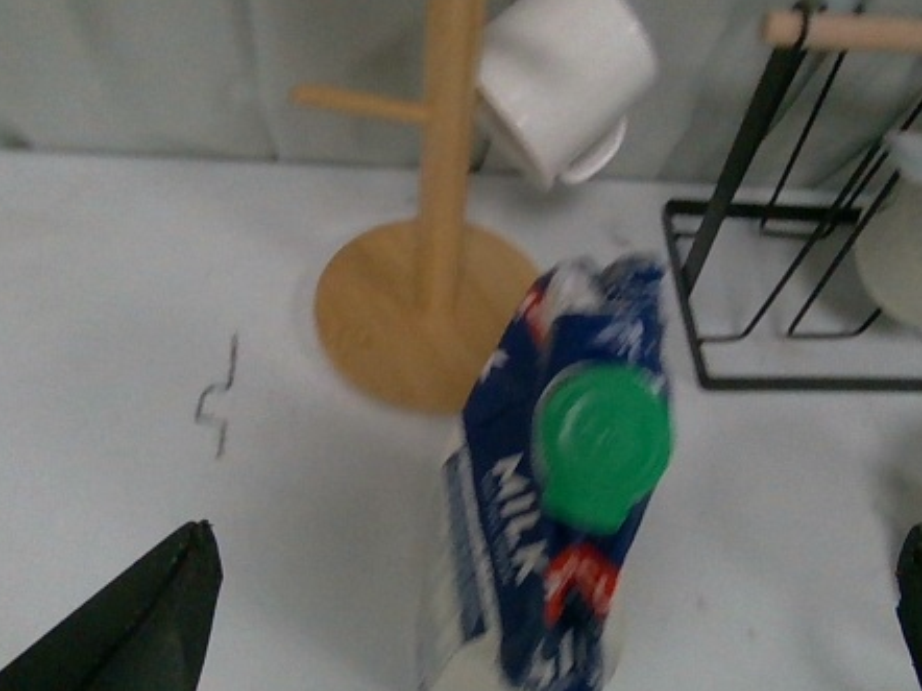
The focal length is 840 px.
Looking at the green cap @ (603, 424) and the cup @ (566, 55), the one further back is the cup.
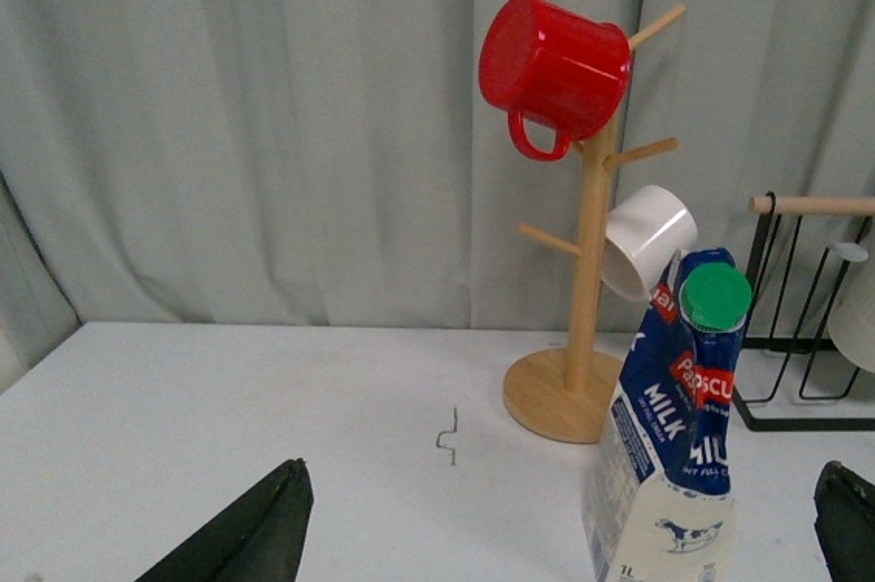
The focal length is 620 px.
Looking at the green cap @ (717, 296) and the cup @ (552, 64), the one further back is the cup.
